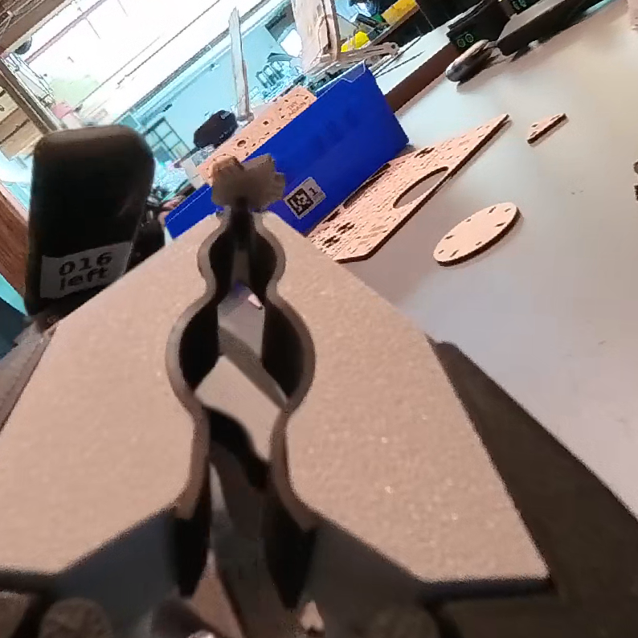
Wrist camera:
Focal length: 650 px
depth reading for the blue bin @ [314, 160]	69.2 cm
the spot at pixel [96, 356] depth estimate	8.9 cm
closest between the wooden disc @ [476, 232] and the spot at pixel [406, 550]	the spot at pixel [406, 550]
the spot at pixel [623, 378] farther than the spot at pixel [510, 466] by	13.6 cm
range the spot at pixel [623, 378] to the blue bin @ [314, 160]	52.2 cm
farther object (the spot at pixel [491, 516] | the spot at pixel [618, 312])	the spot at pixel [618, 312]
